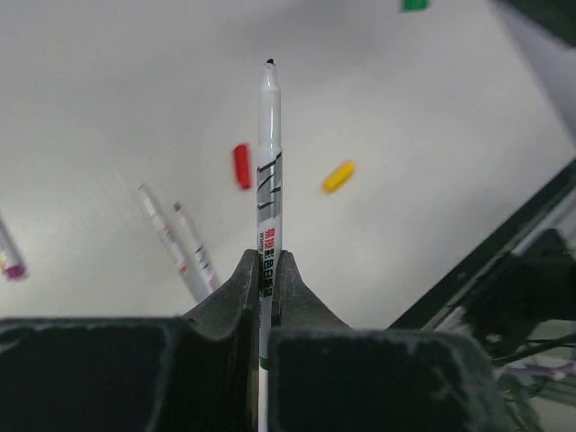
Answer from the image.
**Question:** Can you tell how far the spot at pixel <420, 114> is from the camera? Measure in millimeters. Digits only.
**Answer:** 426

**Question:** From the camera, how far is the spot at pixel <478, 47>? Measure in millimeters. Digits only.
**Answer:** 492

**Question:** distance the spot at pixel <319, 141> and the spot at pixel <433, 313>
Measure in millimeters. Digits only.
**Answer:** 220

**Question:** Estimate how far from the lens the spot at pixel <319, 141> is. Measure in millimeters. Digits only.
**Answer:** 368

**Question:** Distance between the spot at pixel <179, 67> and the spot at pixel <420, 114> please
Measure in millimeters. Digits only.
**Answer:** 281

**Question:** For my depth test, please say which of the spot at pixel <433, 313> and the spot at pixel <470, 20> is the farther object.
**Answer:** spot at pixel <470, 20>

